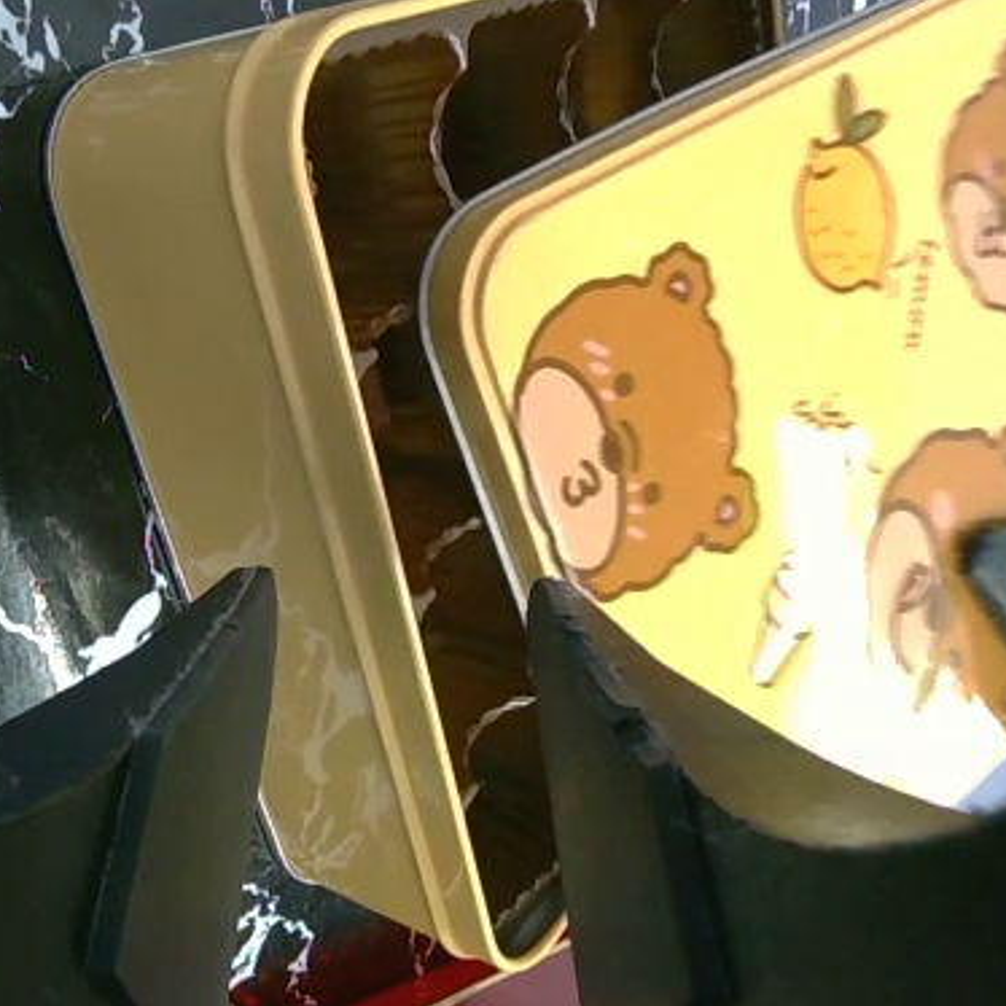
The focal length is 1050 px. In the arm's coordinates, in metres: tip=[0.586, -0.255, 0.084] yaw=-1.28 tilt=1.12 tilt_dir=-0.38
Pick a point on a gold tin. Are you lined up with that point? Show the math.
Gold tin: at (259, 186)
Where the gripper would land, going straight down: (116, 544)
Error right in the picture ≈ -0.013 m (measured in the arm's xy plane; from this camera angle, the point appears right of the landing spot)
Error up in the picture ≈ 0.056 m
Picture right, in the arm's axes = (cos(yaw), sin(yaw)) = (cos(-1.28), sin(-1.28)) = (0.287, -0.958)
Picture up, in the arm's axes = (-sin(yaw), cos(yaw)) = (0.958, 0.287)
Move = error right × picture right + error up × picture up = -0.013 × (0.287, -0.958) + 0.056 × (0.958, 0.287) = (0.050, 0.029) m
New position = tip + move = (0.586, -0.255) + (0.050, 0.029) = (0.636, -0.226) m
Distance to move = √(0.050² + 0.029²) = 0.058 m
Lined up (within 0.02 m)? 0.058 ≥ 0.02, so no
